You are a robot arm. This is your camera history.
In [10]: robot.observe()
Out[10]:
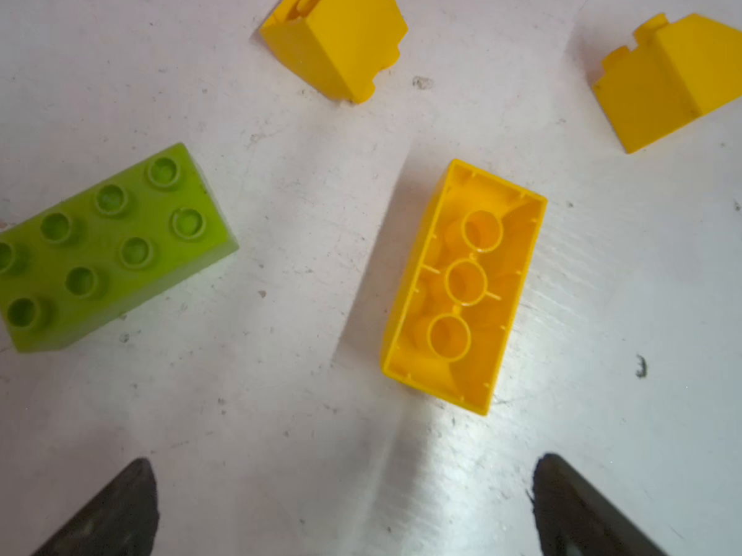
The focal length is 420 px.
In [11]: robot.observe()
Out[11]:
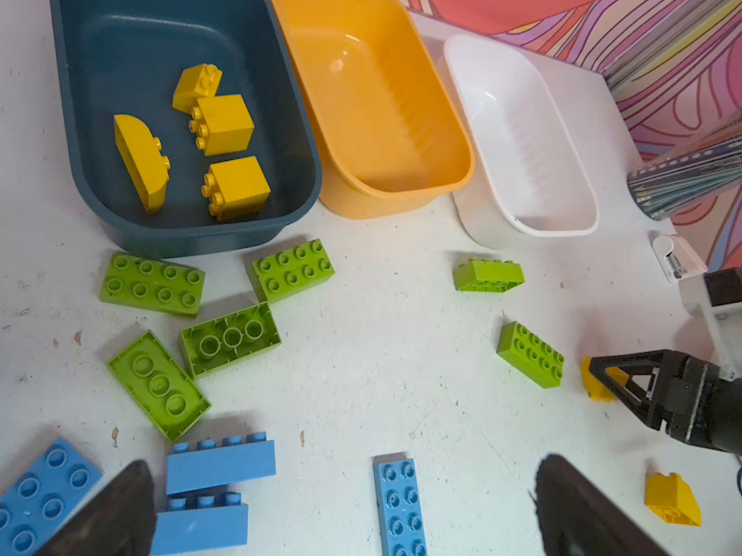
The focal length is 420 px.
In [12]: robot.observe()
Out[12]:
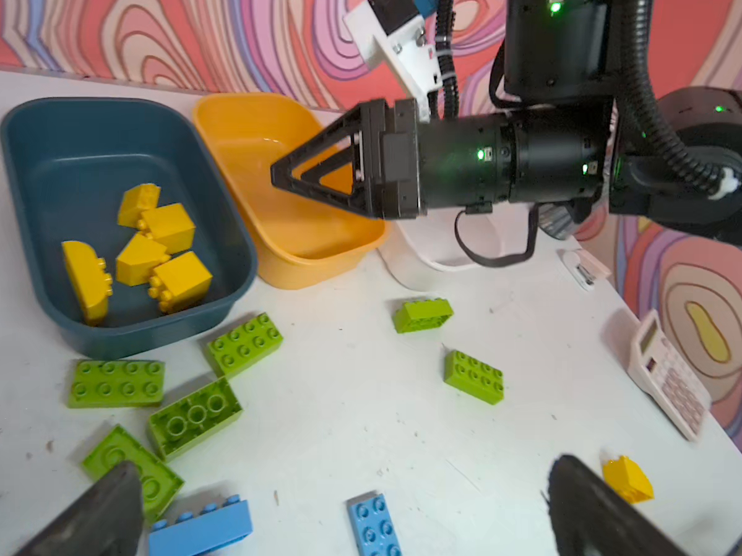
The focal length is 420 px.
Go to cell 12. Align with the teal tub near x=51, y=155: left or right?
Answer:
left
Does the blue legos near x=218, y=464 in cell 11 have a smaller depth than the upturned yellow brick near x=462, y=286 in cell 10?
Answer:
no
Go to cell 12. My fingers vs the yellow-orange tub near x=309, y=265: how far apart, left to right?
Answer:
left 0.025 metres
